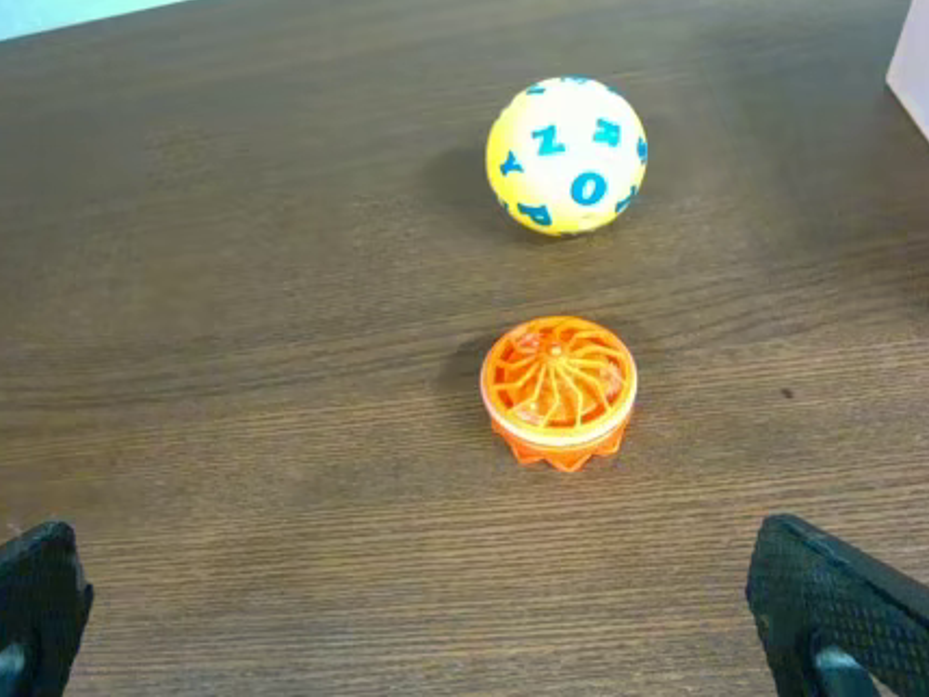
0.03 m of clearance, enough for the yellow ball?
nope
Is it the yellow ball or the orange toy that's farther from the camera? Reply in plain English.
The more distant is the yellow ball.
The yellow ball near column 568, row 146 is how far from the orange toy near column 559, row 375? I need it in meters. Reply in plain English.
About 0.091 m, straight-line.
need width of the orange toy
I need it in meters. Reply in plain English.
0.050 m wide.
